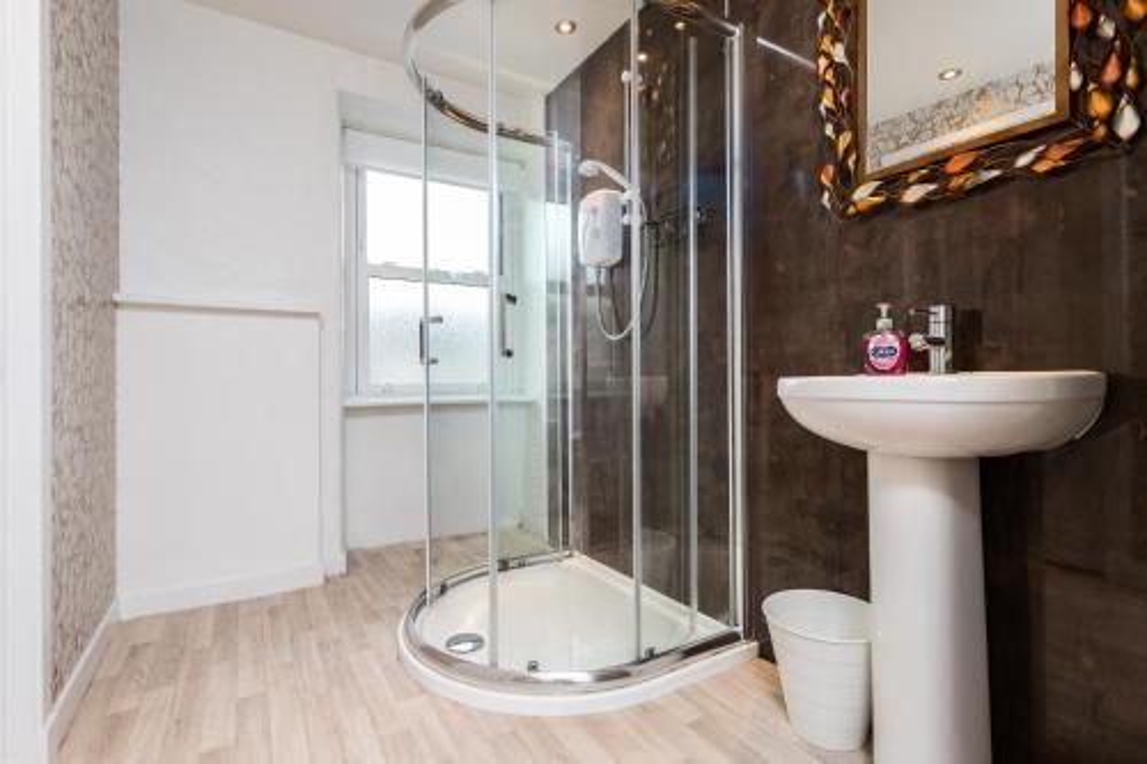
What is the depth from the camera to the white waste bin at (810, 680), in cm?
130.8
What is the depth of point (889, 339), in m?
1.309
